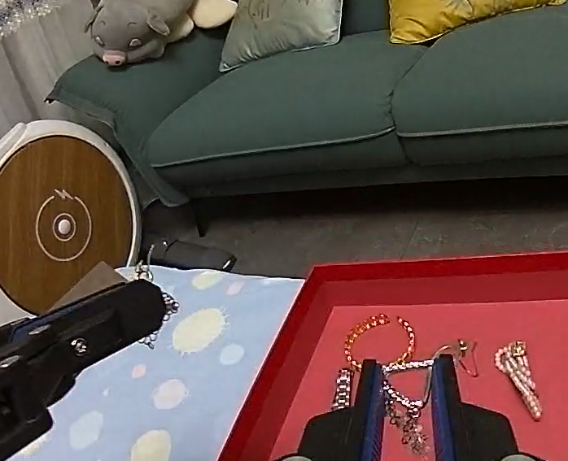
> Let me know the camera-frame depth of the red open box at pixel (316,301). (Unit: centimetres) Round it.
42 centimetres.
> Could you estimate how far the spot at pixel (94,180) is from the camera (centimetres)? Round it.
125 centimetres.
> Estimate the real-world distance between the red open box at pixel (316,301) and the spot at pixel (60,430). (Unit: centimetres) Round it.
31 centimetres.
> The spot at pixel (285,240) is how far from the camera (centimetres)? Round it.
133 centimetres.
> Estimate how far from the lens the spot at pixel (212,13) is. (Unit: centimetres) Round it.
145 centimetres.
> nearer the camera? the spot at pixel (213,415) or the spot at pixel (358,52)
The spot at pixel (213,415).
